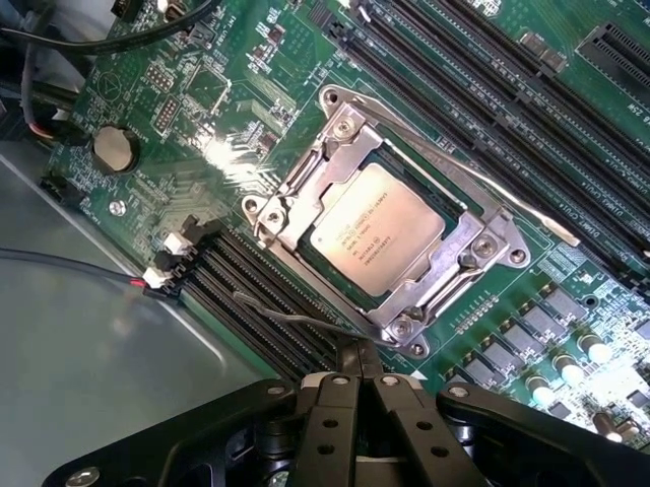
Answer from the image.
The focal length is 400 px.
Estimate the real-world distance between the cpu at 377,240 and the socket at 485,250. (in centimetres) -> 4.1 centimeters
For this image, determine the depth of the socket at 485,250. (in centimetres) -> 15.0 centimeters
How far away does pixel 382,20 sit from the point where this was shot in centimetres? -> 14.2 centimeters
